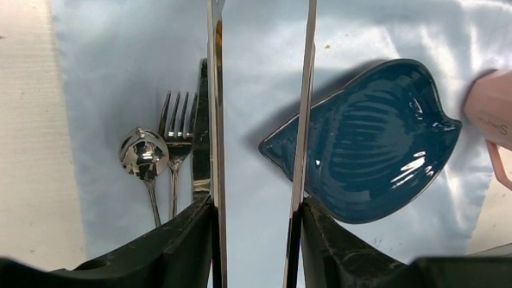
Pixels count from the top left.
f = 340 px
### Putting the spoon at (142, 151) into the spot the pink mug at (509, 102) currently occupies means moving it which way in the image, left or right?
right

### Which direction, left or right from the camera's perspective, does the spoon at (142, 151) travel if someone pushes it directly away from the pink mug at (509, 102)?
left

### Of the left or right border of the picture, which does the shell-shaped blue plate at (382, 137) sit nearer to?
right

